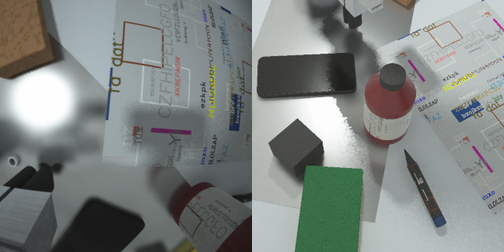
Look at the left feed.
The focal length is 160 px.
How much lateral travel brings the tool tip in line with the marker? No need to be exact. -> 266 millimeters right
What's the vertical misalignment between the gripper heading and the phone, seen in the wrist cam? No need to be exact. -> 64 millimeters down
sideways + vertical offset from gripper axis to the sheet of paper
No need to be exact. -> 131 millimeters right / 81 millimeters up
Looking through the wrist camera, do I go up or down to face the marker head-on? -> Down
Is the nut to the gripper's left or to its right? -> Left
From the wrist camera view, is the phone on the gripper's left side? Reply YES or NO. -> NO
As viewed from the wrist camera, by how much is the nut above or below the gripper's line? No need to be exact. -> 6 millimeters up
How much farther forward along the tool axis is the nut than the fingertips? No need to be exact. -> 14 millimeters
